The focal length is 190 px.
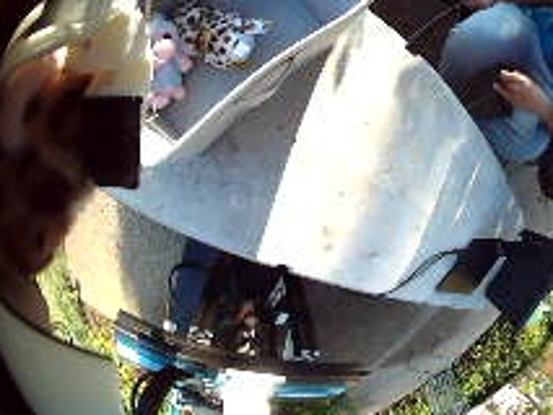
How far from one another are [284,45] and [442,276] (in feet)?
2.714

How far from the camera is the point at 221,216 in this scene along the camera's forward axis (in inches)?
16.00

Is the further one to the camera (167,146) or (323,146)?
(323,146)

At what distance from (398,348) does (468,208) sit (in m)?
2.083

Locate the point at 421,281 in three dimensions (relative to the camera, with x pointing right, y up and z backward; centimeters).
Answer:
(47.5, -26.0, -51.5)

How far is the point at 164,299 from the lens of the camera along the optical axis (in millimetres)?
1208

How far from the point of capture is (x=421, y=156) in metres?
0.357

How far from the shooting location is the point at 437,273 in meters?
0.506

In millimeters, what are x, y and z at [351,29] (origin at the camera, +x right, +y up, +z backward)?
(122, 343, -267)

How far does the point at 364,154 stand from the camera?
35.6 centimetres

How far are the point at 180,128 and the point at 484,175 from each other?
2.625 ft

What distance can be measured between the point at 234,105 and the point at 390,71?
0.321 metres

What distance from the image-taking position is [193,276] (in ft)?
2.252

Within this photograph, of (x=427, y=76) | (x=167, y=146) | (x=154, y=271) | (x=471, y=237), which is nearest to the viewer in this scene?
(x=167, y=146)

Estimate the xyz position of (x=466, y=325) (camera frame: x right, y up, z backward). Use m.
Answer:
(2.580, -1.793, -1.651)

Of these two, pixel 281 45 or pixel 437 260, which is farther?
pixel 437 260

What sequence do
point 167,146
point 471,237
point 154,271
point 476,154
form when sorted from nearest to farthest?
point 167,146
point 476,154
point 471,237
point 154,271

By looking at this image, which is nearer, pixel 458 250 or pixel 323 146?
pixel 323 146

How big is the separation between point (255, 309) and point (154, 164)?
549 millimetres

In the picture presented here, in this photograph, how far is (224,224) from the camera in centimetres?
41.4

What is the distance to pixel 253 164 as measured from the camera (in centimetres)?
36.4

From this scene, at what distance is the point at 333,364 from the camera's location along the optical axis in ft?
1.301
